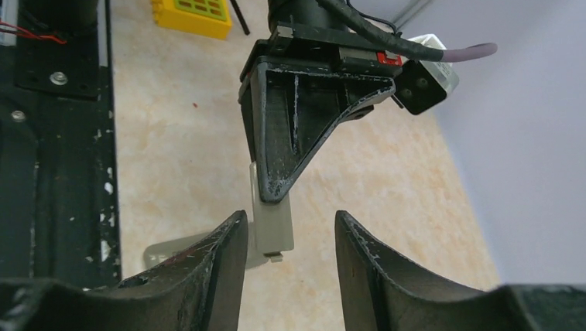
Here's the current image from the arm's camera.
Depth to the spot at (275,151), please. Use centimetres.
~20.3 cm
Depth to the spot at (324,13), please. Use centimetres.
~22.6 cm
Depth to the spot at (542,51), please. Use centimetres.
~65.3 cm
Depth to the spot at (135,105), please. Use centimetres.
~38.4 cm
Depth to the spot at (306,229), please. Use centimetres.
~44.9 cm
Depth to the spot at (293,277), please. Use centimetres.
~40.8 cm
